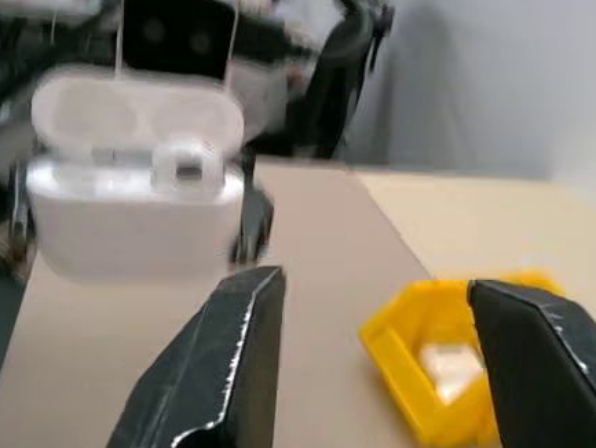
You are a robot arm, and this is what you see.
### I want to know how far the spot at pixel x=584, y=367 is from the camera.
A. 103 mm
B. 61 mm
B

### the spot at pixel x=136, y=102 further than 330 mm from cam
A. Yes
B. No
B

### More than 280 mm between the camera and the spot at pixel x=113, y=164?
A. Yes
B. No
B

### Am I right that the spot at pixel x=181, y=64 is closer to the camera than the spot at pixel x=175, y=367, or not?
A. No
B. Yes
A

